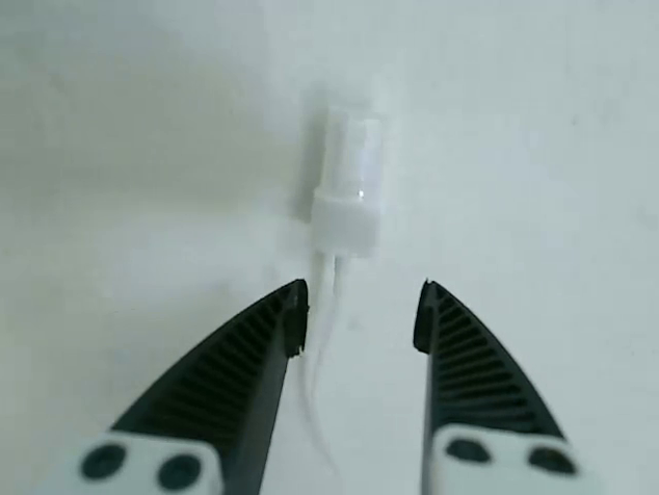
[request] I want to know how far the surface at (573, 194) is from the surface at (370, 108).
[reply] approximately 7.9cm
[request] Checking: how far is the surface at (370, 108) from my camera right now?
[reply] approximately 14.7cm
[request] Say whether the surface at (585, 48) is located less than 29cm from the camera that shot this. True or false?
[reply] true
